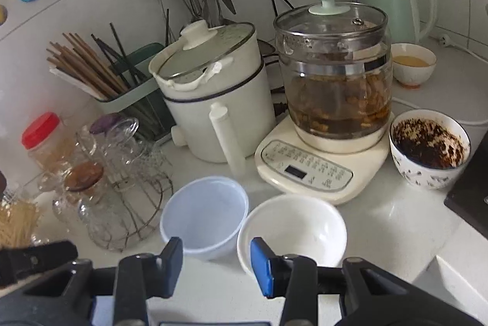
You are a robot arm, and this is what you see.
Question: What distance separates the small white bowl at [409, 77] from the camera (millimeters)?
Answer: Its depth is about 431 millimeters.

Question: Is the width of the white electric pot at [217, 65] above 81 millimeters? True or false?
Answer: true

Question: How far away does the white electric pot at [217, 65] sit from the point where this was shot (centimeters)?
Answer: Roughly 34.1 centimeters.

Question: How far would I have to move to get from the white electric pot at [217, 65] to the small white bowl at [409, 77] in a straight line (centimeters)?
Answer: Around 38.1 centimeters, point to point.

